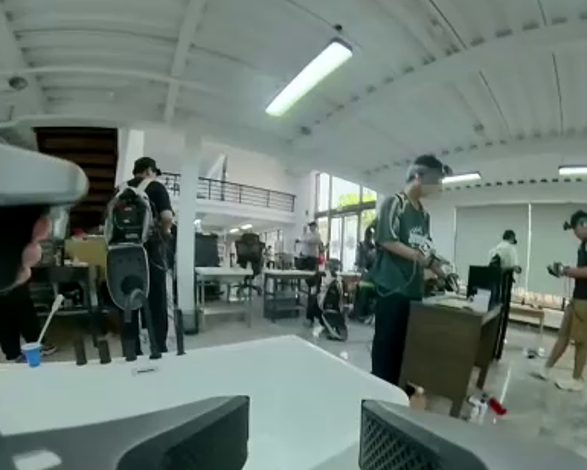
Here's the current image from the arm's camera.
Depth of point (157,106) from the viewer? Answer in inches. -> 102.4 inches
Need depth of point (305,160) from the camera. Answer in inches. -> 151.7 inches
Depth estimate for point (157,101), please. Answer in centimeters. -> 251.9 centimeters
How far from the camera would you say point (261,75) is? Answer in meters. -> 2.216 meters
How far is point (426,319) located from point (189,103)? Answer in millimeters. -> 3320 millimeters
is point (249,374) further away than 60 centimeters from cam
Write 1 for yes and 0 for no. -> 1
